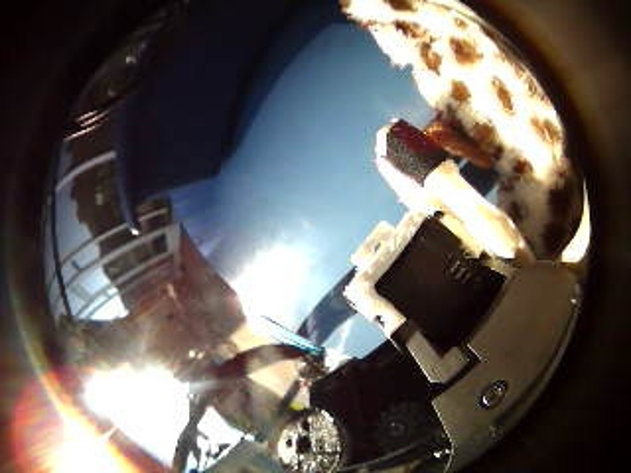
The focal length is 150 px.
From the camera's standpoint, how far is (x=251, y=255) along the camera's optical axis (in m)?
0.163

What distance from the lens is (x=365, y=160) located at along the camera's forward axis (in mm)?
81

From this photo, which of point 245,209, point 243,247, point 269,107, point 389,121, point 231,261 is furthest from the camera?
point 231,261

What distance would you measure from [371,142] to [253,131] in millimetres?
93

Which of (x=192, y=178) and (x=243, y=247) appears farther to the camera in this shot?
(x=243, y=247)

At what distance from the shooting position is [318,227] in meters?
0.112

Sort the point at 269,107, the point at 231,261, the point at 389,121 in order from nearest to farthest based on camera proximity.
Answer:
the point at 389,121 < the point at 269,107 < the point at 231,261

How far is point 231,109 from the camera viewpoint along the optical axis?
8.8 centimetres

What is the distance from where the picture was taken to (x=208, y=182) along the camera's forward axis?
0.152m

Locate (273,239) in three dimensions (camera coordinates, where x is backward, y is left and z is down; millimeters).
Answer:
(-138, 38, 6)

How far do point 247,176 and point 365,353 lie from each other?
24.3cm

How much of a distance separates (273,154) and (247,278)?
0.529ft

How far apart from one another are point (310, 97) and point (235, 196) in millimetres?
111

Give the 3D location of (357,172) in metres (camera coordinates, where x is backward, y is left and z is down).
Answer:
(-0.085, -0.026, -0.037)

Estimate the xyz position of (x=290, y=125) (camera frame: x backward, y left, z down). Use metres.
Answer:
(-0.090, 0.016, -0.075)

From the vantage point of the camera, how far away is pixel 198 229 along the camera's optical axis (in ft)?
0.686

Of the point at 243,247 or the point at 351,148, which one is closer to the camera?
the point at 351,148

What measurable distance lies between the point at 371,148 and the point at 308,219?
6.5 centimetres

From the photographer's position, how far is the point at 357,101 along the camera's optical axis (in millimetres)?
68

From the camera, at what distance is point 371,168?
81 mm

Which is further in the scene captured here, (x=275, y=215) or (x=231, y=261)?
(x=231, y=261)

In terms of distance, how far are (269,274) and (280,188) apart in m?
0.100

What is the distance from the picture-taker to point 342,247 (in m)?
0.110
